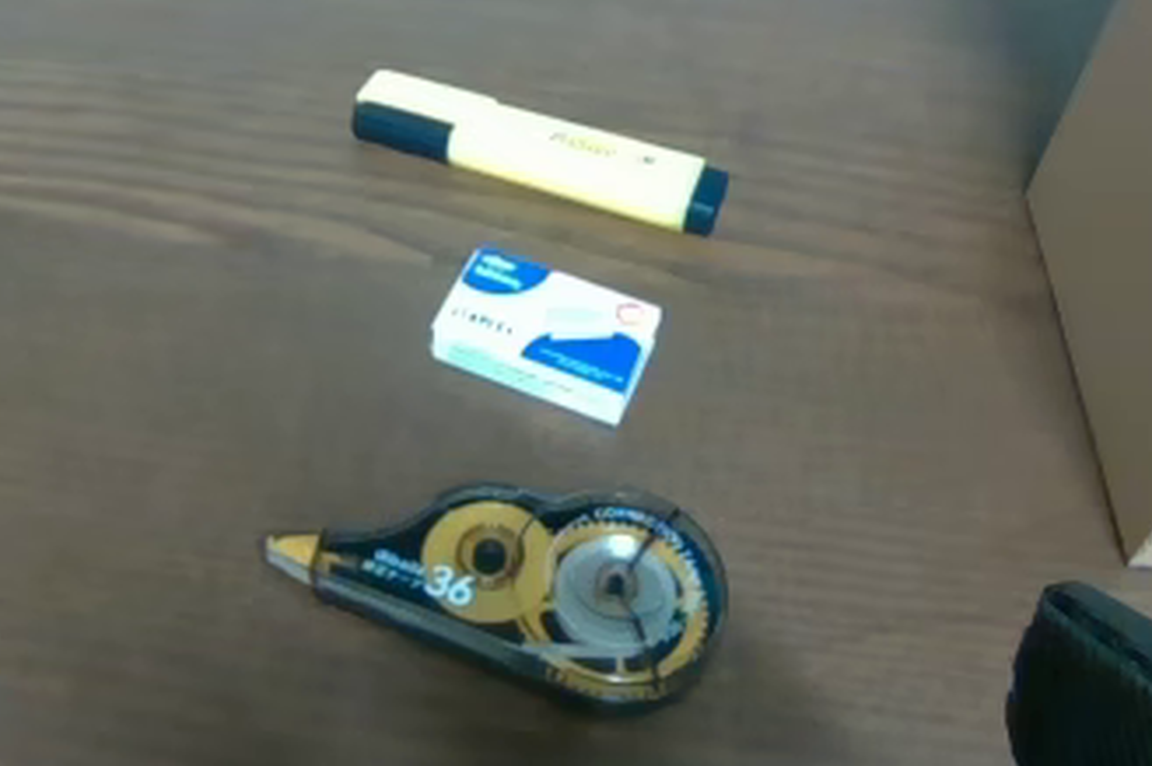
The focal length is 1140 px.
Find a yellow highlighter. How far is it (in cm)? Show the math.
Location: (418, 117)
Opposite edges: (355, 98), (718, 203)
Span in pixels = sqrt((718 - 355)^2 + (203 - 98)^2) = 378 px
Real span ≈ 11.6 cm
Distance from the camera = focal length * real span / span in pixels = 1140 * 11.6 / 378 = 35.0 cm
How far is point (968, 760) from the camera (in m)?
0.229
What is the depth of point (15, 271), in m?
0.316
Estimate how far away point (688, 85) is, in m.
0.393
